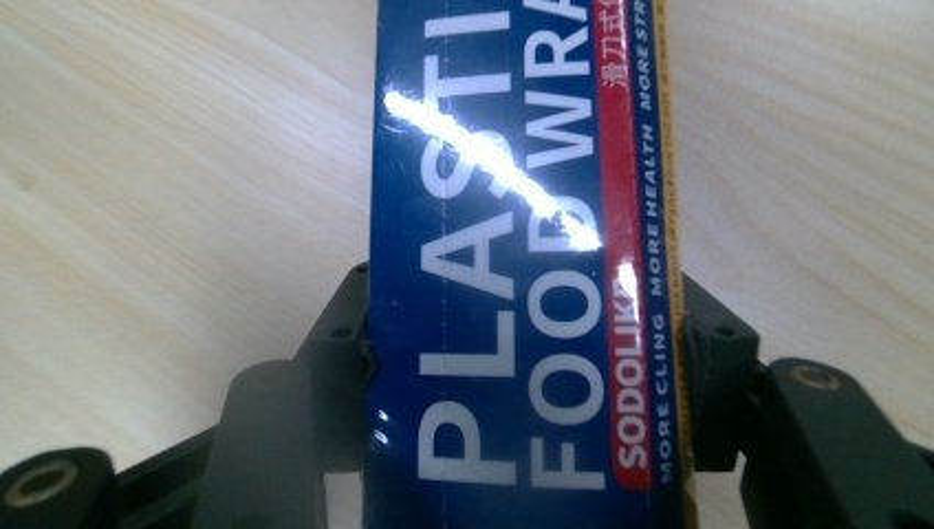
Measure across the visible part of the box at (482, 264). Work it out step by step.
Real size ≈ 4.8 cm
Edges: (371, 264), (677, 264)
Size in pixels = 677 - 371 = 306 px
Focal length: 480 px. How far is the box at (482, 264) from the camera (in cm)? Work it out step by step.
Depth = focal length × real size / size in pixels = 480 × 4.8 / 306 = 7.5 cm
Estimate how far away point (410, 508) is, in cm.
7.1
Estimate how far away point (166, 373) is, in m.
0.14
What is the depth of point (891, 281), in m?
0.14
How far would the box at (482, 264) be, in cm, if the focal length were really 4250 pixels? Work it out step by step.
Depth = focal length × real size / size in pixels = 4250 × 4.8 / 306 = 66.7 cm
